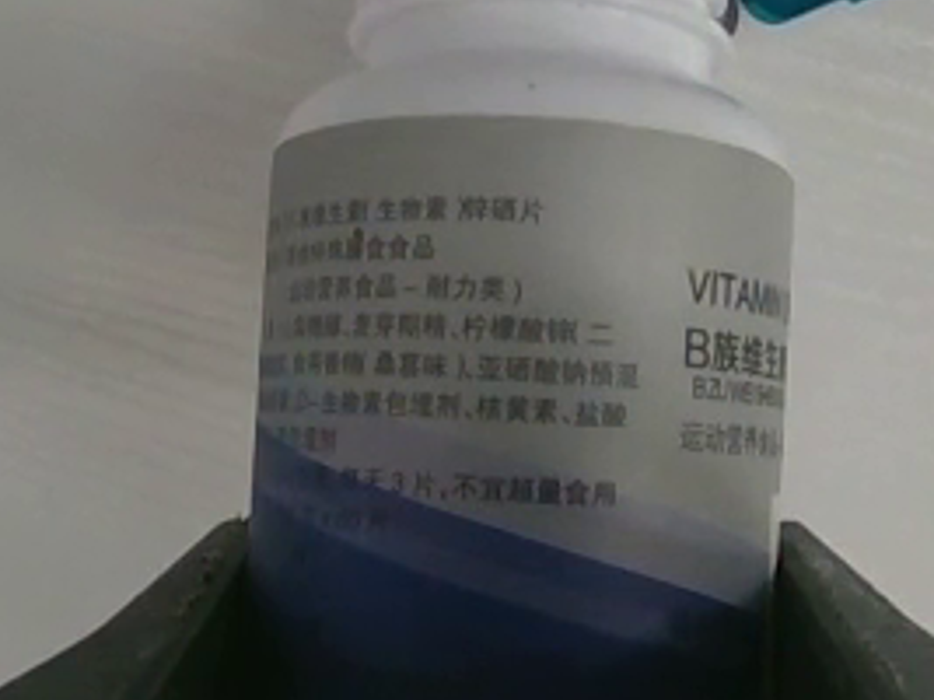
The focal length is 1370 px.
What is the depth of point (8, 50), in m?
0.186
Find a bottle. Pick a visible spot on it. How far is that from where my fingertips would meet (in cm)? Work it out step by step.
Where the fingertips would meet: pixel (519, 544), depth ≈ 14.9 cm
Bottle: pixel (529, 215), depth ≈ 11.0 cm
Forward = object depth - fingertip depth = 11.0 - 14.9 = -3.9 cm
Right of the fingertips ≈ 0.1 cm
Down from the fingertips ≈ -3.1 cm
Total distance = sqrt(forward^2 + right^2 + down^2) = sqrt((-3.9)^2 + 0.1^2 + (-3.1)^2) = 5.0 cm
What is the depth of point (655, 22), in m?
0.121
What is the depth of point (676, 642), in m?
0.112
